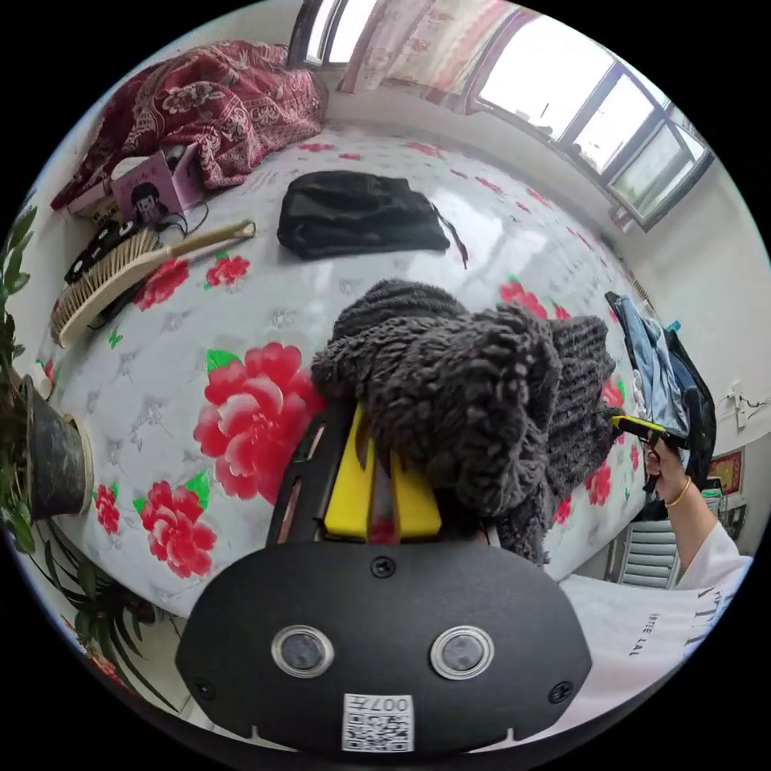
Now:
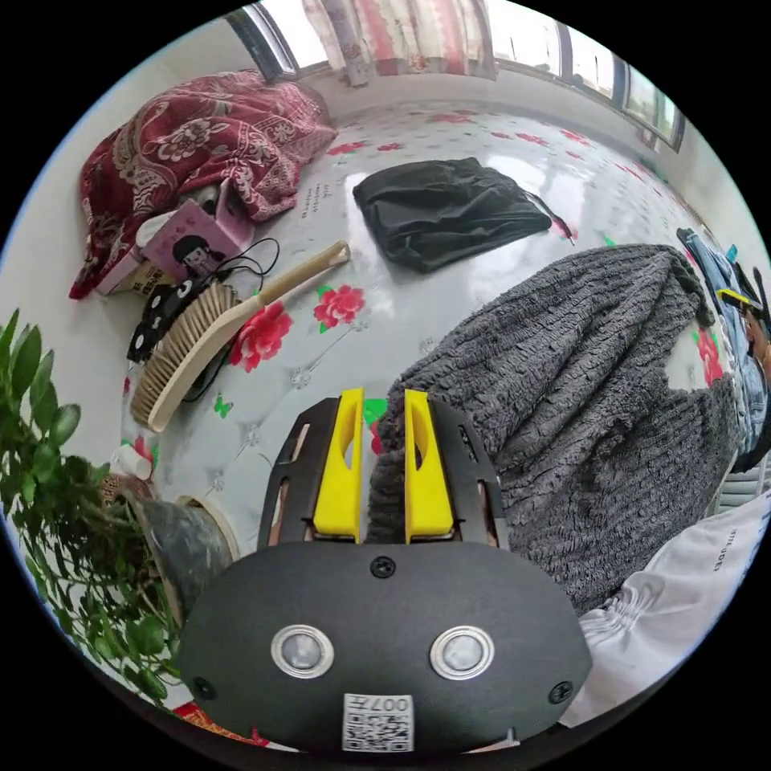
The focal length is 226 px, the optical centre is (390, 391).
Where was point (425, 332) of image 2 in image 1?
[280, 304]
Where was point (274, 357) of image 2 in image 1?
[164, 303]
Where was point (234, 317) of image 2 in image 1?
[147, 260]
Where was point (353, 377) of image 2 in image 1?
[211, 330]
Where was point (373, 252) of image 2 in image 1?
[275, 234]
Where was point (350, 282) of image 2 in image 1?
[244, 254]
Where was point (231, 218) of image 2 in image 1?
[186, 178]
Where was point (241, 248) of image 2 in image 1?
[182, 207]
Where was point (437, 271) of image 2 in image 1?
[317, 259]
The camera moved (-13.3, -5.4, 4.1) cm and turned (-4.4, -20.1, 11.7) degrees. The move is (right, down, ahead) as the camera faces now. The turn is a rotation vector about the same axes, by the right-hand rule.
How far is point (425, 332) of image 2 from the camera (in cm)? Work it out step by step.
In image 1: (280, 304)
Lens distortion: too large to triangulate
Depth ≈ 31.5 cm
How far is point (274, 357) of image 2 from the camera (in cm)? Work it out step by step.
In image 1: (164, 303)
Lens distortion: too large to triangulate
Depth ≈ 34.8 cm
